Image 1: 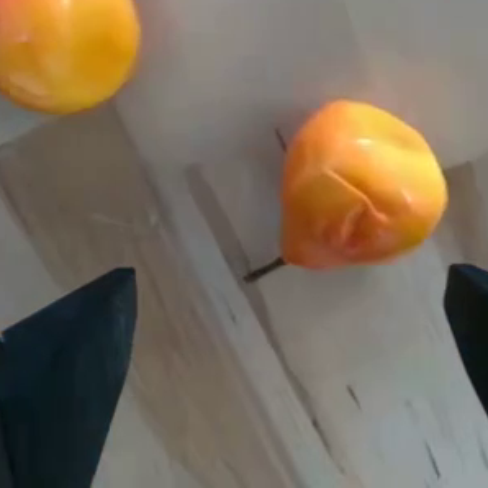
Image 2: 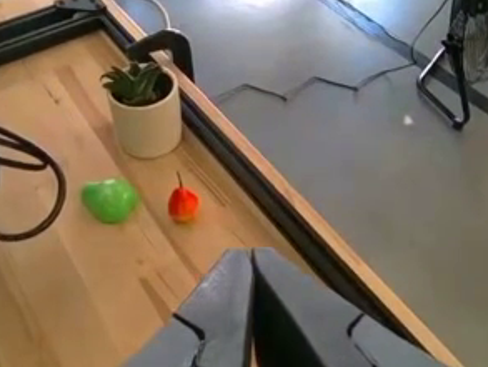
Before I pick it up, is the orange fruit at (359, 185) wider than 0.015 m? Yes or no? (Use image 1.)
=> Yes
